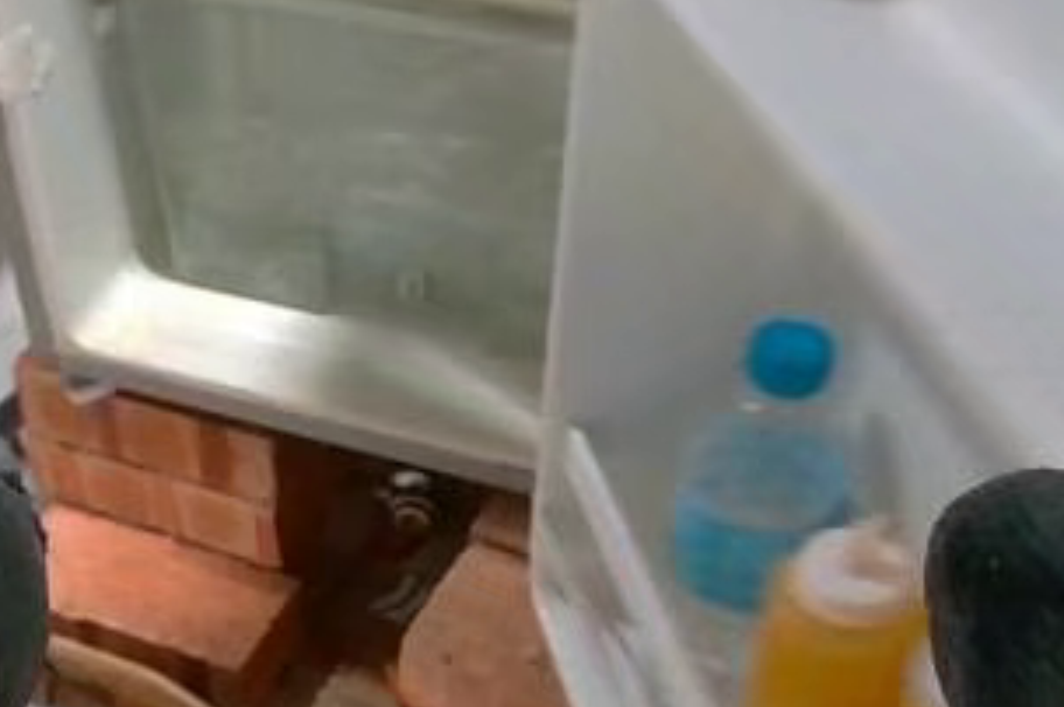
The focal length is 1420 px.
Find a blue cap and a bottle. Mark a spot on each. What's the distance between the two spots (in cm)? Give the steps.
Blue cap: pixel (789, 355), depth: about 50.5 cm
Bottle: pixel (764, 484), depth: about 51.5 cm
Offset across the image: about 4.7 cm
Depth offset = 51.5 - 50.5 = 1.0 cm
Total distance = sqrt(offset across the image^2 + depth offset^2) = sqrt(4.7^2 + 1.0^2) = 4.8 cm
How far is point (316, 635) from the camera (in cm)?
100.5
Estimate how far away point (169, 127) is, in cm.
87.4
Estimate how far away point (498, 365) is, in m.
0.867
